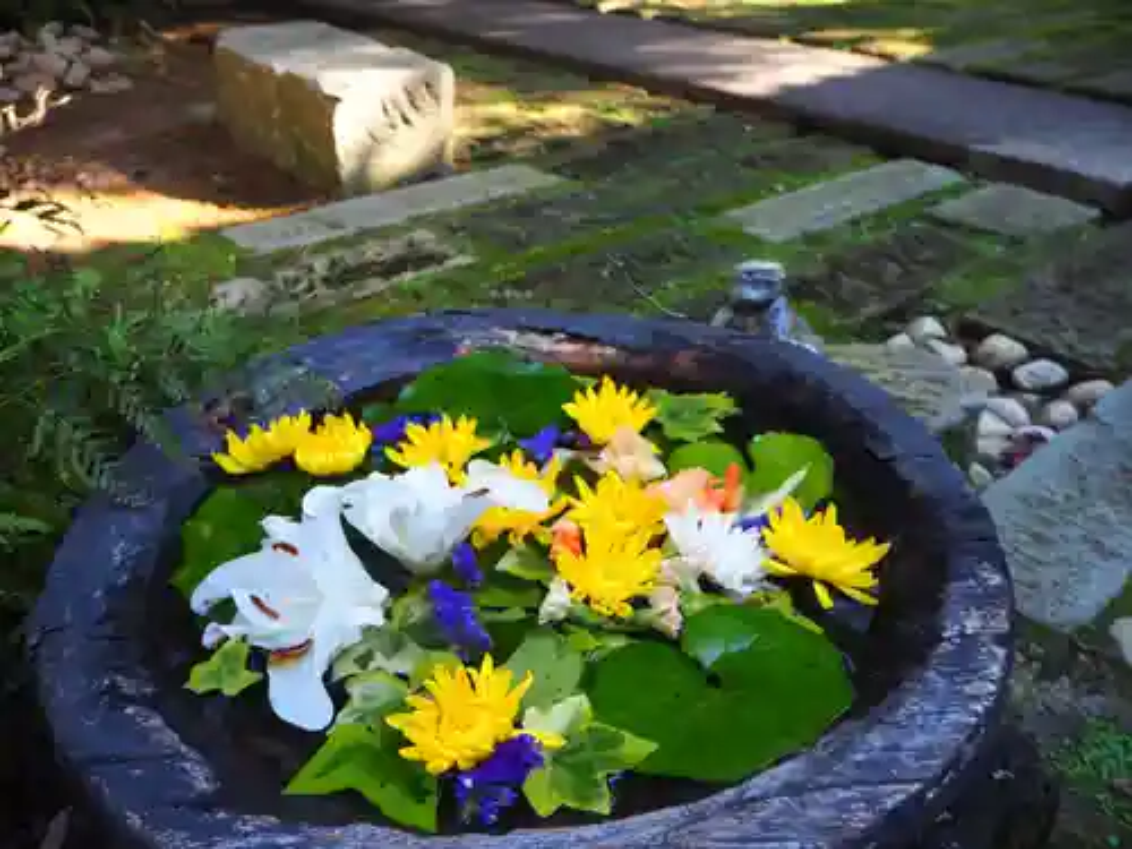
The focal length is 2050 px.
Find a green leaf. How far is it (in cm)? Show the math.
Position in the image: (736, 698)
Edge pixels: (594, 709), (847, 678)
Apparent size = sqrt((847 - 594)^2 + (709 - 678)^2) = 255 px
Real size: about 14.3 cm
Distance = focal length * real size / apparent size = 2050 * 14.3 / 255 = 115.0 cm
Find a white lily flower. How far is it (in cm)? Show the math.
Position in the image: (297, 605)
Edge pixels: (290, 723), (313, 490)
Apparent size = sqrt((313 - 290)^2 + (723 - 490)^2) = 234 px
Real size: about 13.6 cm
Distance = focal length * real size / apparent size = 2050 * 13.6 / 234 = 119.1 cm
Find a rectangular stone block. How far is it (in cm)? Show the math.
Position in the image: (386, 207)
Edge pixels: (223, 234), (553, 175)
Apparent size = sqrt((553 - 223)^2 + (234 - 175)^2) = 335 px
Real size: about 45.1 cm
Distance = focal length * real size / apparent size = 2050 * 45.1 / 335 = 276.0 cm
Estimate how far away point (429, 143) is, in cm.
294.5
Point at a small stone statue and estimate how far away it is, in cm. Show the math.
Position in the image: (764, 306)
Edge pixels: (736, 281), (818, 352)
Apparent size = sqrt((818 - 736)^2 + (352 - 281)^2) = 108 px
Real size: about 9.3 cm
Distance = focal length * real size / apparent size = 2050 * 9.3 / 108 = 176.5 cm
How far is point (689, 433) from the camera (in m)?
1.380
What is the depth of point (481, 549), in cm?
127.2
